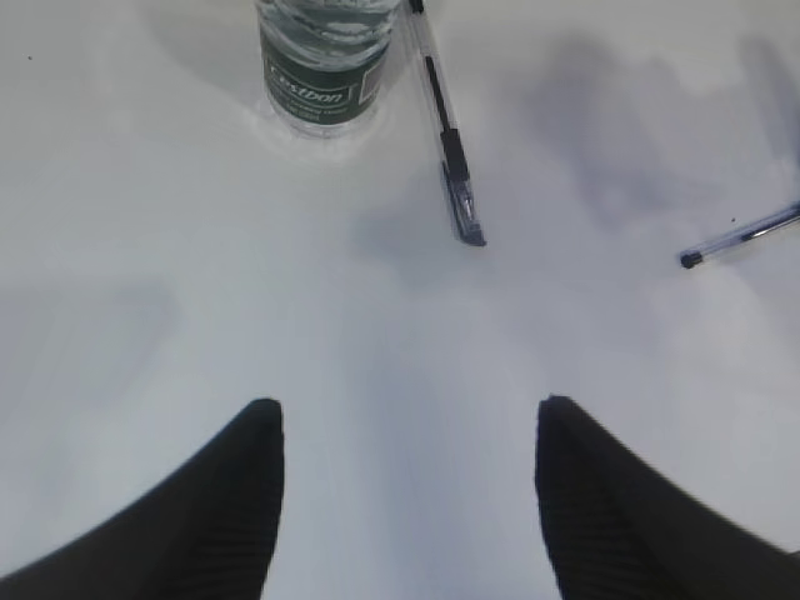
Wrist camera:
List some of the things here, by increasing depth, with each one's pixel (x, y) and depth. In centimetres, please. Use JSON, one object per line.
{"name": "clear plastic water bottle", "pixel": [324, 59], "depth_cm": 25.5}
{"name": "black pen", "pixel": [456, 174], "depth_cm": 34.0}
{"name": "black pen", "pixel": [694, 256], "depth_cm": 35.5}

